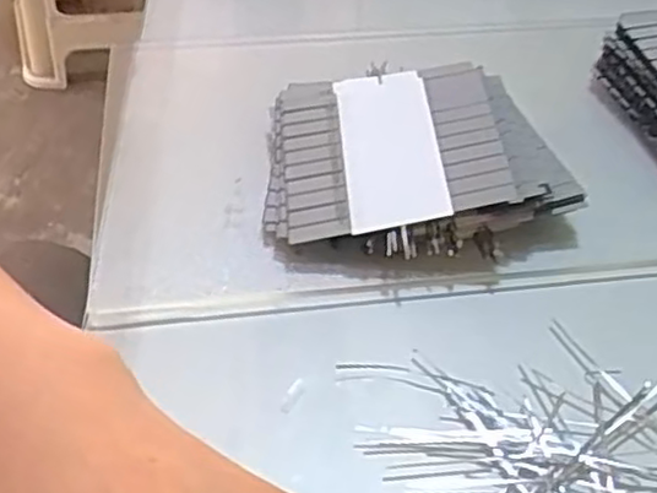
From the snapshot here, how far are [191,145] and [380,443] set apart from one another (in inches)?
6.02

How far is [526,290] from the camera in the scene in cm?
28.1

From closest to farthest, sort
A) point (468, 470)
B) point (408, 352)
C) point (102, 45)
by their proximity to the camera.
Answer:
point (468, 470), point (408, 352), point (102, 45)

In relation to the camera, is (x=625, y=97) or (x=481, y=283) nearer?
(x=481, y=283)

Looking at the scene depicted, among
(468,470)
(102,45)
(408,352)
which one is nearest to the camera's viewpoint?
(468,470)

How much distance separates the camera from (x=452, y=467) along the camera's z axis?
0.231 m

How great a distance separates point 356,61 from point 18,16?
150.1cm

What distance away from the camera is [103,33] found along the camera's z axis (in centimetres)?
160.4

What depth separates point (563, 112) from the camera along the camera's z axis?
37.1 centimetres

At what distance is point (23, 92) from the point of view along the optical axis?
169.5 centimetres

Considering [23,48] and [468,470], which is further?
[23,48]

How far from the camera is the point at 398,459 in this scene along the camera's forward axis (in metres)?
0.234

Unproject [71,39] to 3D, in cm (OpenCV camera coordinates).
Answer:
(-51.1, -41.1, 163.8)

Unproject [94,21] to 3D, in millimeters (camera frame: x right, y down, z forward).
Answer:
(-456, -439, 1606)

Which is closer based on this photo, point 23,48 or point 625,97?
point 625,97

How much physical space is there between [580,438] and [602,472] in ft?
0.039

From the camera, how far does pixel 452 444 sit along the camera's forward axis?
0.236m

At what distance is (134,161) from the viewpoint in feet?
1.084

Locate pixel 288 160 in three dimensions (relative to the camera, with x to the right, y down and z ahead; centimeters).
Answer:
(-1.5, -3.3, 31.1)

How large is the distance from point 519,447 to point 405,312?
0.197 ft

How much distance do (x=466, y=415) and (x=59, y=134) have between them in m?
1.544

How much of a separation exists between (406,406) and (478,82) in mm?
148

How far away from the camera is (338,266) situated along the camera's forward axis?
0.283 meters
